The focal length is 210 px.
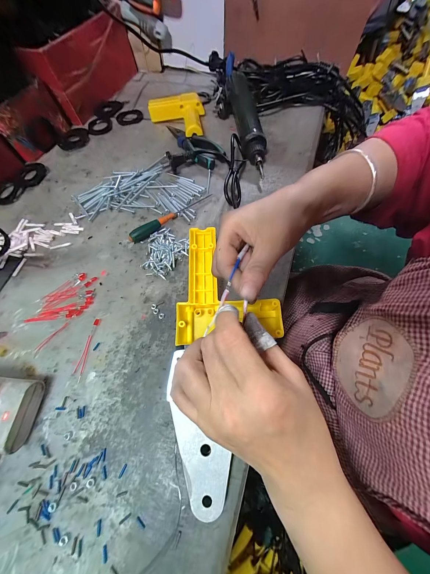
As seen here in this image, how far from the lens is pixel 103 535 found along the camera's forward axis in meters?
0.18

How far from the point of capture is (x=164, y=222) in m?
0.32

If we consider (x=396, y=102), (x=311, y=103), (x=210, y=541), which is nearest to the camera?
(x=210, y=541)

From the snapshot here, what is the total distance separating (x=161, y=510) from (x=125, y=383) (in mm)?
115

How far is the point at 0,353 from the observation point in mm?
256

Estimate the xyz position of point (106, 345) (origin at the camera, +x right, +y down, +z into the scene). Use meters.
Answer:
(-0.131, 0.071, 0.254)

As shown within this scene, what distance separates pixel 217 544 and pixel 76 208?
1.497 feet

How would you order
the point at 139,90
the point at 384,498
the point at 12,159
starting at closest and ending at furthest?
the point at 384,498
the point at 12,159
the point at 139,90

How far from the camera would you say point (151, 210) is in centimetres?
34.3

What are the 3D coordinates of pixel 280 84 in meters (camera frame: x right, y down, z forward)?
(0.142, -0.440, 0.457)

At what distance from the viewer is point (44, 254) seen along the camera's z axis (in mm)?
318

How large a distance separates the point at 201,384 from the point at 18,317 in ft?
0.94

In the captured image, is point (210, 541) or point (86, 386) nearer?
point (210, 541)

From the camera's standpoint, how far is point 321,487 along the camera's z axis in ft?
0.43

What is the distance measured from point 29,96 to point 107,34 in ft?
0.86

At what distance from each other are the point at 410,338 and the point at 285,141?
0.40 metres

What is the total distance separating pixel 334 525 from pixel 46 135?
26.03 inches

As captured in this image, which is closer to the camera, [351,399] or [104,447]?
[104,447]

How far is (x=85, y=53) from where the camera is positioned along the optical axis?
436mm

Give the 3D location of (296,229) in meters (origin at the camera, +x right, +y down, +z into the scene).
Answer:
(0.069, -0.049, 0.179)

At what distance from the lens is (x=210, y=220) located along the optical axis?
1.080ft

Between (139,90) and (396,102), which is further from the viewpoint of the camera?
(396,102)

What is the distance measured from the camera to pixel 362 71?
1.48m
